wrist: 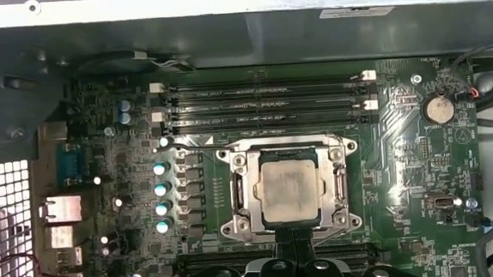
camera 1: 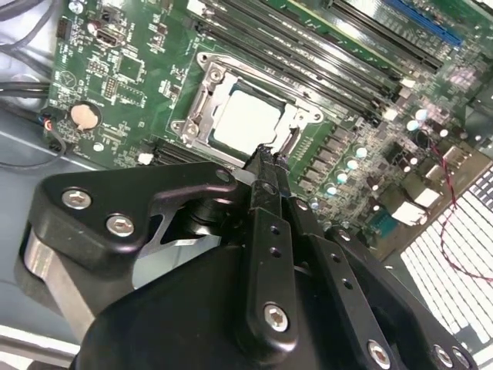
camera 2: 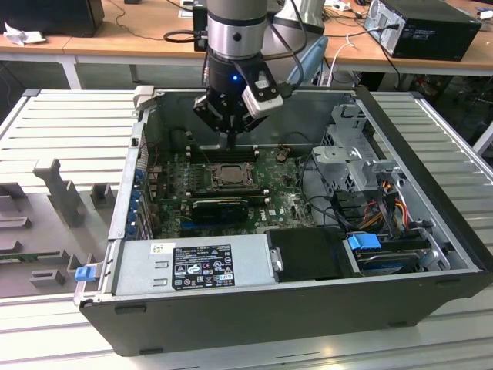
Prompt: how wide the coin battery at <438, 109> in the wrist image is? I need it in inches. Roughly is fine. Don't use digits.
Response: One inch.

